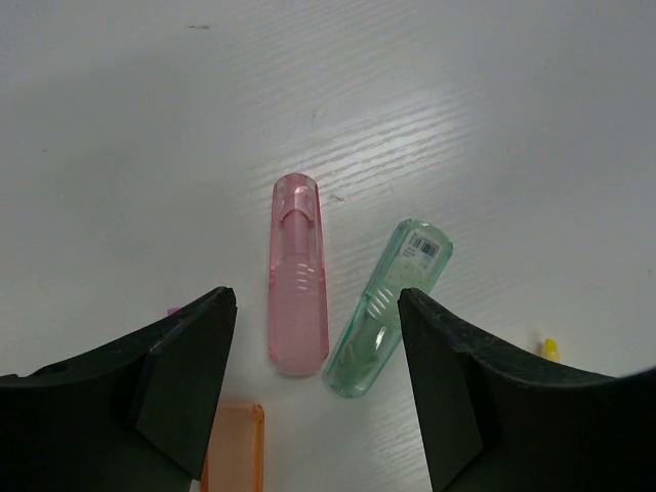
[request] What's the distance from my viewpoint to the spot at pixel (347,454)? (Unit: meters) Format: JSON
[reply] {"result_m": 0.178}
[request] Depth to the spot at pixel (0,282), please. (Unit: meters) Format: JSON
[reply] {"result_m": 0.176}
[request] Give me the depth of the spot at pixel (350,464). (Unit: meters) Format: JSON
[reply] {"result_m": 0.178}
[request] From this vantage point, how far off is the spot at pixel (489,101)? (Unit: meters) Format: JSON
[reply] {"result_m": 0.193}
[request] What's the distance between the spot at pixel (347,454) and the spot at pixel (77,228)? (Unit: meters) Format: JSON
[reply] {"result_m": 0.159}
[request] i need the depth for the spot at pixel (564,95)
(Unit: meters) Format: JSON
[reply] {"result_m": 0.196}
[request] Say the depth of the spot at pixel (77,228). (Unit: meters) Format: JSON
[reply] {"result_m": 0.179}
[request] does the camera sit more than 0.3 m from the spot at pixel (302,205)
Format: JSON
[reply] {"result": false}
